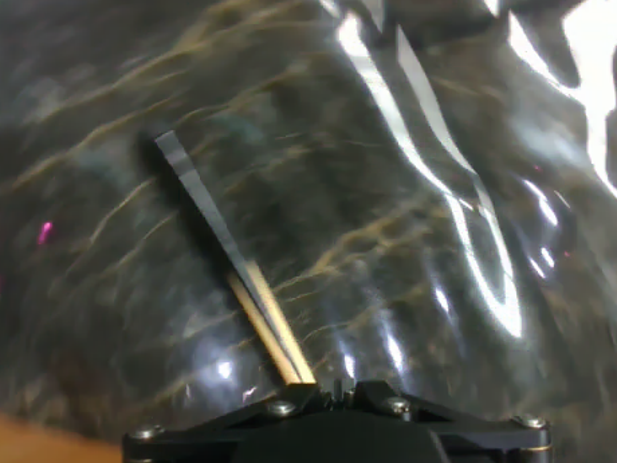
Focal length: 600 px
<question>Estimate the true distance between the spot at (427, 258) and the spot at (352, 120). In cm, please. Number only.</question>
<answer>9.4</answer>
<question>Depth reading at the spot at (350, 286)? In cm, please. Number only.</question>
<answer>36.4</answer>
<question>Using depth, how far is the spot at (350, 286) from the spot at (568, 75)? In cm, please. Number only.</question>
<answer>18.1</answer>
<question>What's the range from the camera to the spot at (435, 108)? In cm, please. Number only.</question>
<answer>35.0</answer>
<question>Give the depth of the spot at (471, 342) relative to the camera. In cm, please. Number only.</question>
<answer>37.1</answer>
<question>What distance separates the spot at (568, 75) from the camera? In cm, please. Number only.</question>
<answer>35.1</answer>
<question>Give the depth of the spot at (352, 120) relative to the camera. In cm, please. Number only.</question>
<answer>34.9</answer>
